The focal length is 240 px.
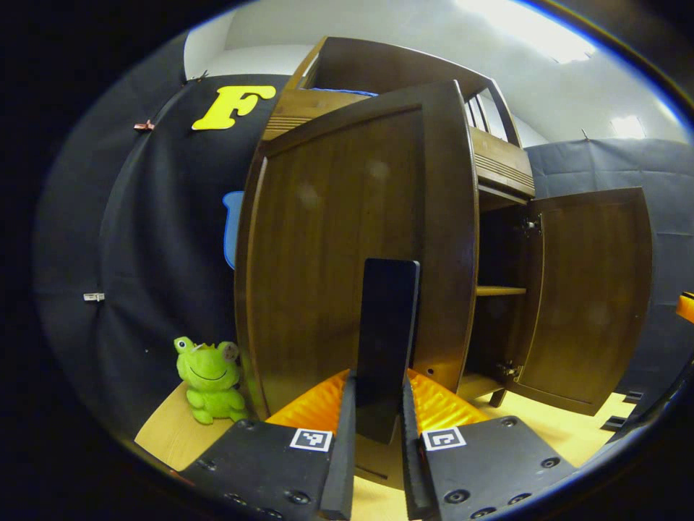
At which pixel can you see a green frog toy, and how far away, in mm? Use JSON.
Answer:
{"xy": [209, 376], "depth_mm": 328}

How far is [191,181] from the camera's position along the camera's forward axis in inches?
24.19

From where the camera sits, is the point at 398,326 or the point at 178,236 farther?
the point at 178,236

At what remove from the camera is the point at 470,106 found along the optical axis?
1.929 feet

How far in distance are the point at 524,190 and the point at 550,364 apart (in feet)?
1.403

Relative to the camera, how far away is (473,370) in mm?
503

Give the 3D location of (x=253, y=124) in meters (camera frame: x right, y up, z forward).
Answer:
(-0.369, 0.571, 0.676)

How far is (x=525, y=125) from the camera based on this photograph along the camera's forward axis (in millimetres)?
1516

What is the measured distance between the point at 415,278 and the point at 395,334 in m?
0.032

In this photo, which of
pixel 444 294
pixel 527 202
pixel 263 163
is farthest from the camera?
pixel 527 202

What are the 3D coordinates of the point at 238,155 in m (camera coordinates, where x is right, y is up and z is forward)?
(-0.389, 0.408, 0.665)

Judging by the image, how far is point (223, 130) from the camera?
637 mm

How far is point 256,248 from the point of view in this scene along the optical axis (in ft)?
0.934

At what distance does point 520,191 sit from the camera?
14.52 inches

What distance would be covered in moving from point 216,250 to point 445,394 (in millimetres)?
746

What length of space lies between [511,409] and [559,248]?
482 mm

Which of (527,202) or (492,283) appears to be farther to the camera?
(492,283)

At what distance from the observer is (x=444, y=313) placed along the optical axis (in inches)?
5.15
